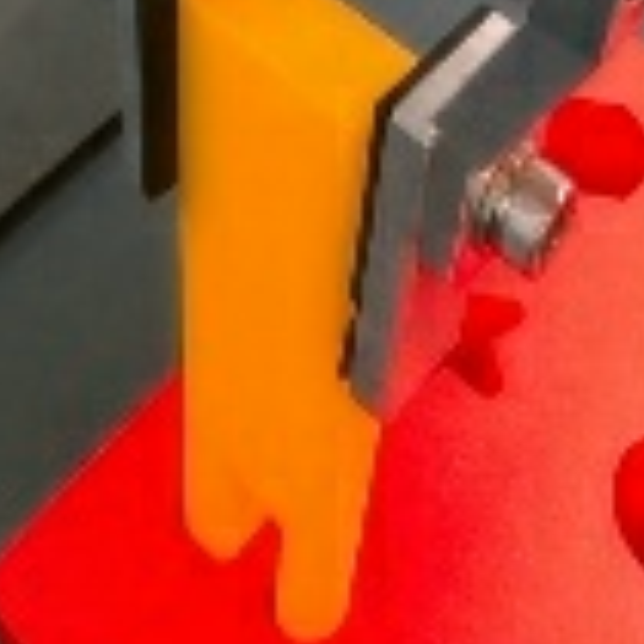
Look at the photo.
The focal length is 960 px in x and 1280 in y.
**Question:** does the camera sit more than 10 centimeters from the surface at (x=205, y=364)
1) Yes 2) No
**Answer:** 1)

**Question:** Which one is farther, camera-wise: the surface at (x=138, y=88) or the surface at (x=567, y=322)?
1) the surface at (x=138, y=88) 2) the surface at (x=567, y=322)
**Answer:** 2)

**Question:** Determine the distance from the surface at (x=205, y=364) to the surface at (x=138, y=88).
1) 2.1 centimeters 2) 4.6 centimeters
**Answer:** 2)

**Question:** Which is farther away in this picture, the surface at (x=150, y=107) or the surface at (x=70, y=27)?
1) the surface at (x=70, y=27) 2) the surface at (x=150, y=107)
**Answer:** 1)

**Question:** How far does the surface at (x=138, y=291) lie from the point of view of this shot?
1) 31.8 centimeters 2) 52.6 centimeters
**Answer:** 1)

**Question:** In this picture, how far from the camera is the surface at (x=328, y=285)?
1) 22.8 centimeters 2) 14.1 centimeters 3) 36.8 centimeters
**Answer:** 2)

